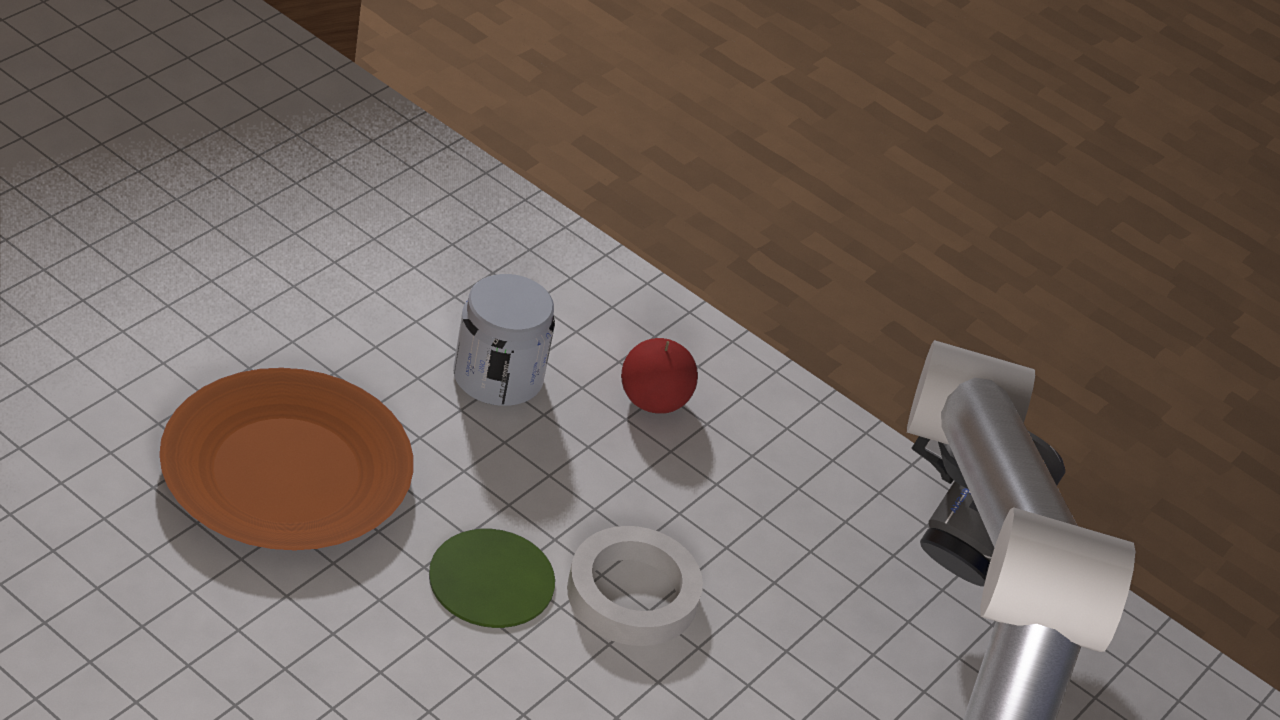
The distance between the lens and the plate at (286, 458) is 1.97 metres.
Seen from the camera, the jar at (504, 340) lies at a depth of 2.01 metres.
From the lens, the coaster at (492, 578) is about 1.92 metres away.
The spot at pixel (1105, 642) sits 1.42 metres from the camera.
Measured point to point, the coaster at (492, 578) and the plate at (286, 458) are 0.21 metres apart.
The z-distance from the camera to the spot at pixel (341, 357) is 2.08 metres.
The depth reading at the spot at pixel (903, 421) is 3.20 metres.
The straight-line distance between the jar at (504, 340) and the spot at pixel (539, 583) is 0.22 metres.
